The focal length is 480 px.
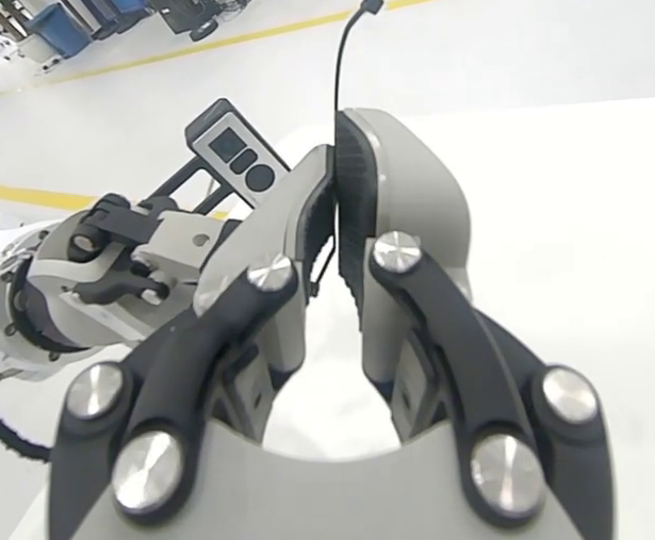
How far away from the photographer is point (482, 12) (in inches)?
74.16

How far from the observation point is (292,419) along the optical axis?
432 millimetres

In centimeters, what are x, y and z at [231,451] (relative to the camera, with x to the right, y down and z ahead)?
(-1.2, 2.2, 7.1)

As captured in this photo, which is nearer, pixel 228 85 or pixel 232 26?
pixel 228 85

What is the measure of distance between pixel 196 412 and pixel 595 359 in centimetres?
34.0

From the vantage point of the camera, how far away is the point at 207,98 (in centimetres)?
269.3

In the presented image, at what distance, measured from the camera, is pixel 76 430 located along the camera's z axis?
7.4 centimetres

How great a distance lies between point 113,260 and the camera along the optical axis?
21.1cm

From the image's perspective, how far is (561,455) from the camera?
70 millimetres

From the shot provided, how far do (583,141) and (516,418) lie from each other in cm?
46.5

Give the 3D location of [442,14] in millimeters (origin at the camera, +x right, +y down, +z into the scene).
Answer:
(555, -1218, 2028)

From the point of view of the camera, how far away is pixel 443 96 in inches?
67.23

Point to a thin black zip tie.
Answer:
(340, 67)

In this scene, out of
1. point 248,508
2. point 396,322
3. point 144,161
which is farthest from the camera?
point 144,161

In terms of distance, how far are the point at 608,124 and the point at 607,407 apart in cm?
26.9

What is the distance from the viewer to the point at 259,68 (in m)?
2.59

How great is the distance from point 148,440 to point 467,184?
1.524ft
